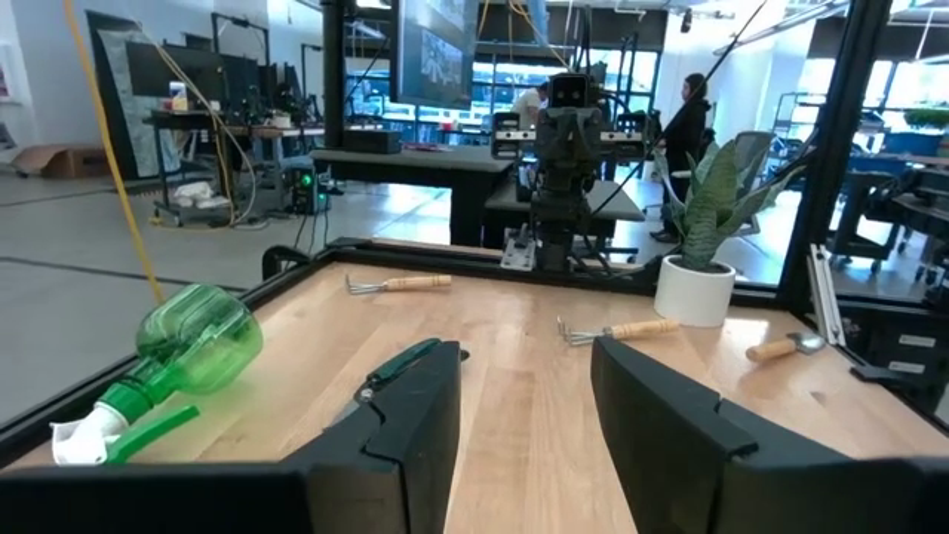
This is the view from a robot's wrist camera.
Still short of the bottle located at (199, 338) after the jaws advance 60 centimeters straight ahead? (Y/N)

N.

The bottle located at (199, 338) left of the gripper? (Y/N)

Y.

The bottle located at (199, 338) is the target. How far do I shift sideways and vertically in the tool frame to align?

Left by 24.1 centimeters / down by 13.1 centimeters.

